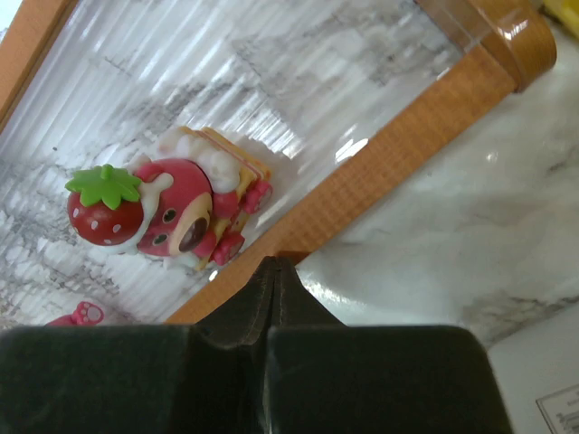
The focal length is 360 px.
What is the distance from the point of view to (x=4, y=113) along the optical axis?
0.706ft

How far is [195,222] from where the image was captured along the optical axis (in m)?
0.120

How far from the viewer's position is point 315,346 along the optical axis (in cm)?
3.3

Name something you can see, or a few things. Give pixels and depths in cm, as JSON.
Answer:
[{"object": "red strawberry toy", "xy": [167, 211], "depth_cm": 11.2}]

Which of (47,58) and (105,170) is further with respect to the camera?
(47,58)

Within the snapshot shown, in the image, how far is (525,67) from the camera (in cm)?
10.8

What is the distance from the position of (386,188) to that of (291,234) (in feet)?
0.140

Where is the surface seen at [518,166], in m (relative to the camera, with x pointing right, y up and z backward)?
(0.089, 0.021, -0.139)

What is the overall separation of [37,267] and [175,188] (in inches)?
7.42

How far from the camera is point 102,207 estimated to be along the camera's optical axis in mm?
97

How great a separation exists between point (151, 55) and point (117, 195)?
0.117 meters

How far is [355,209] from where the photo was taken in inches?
5.46

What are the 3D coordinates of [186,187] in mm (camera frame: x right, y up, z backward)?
(-35, 10, -117)

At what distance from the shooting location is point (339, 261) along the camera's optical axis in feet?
0.556

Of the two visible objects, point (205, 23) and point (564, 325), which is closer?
point (564, 325)

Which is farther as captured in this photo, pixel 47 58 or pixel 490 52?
pixel 47 58

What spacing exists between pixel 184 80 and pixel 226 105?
1.07 inches

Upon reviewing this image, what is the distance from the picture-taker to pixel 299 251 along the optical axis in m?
0.150
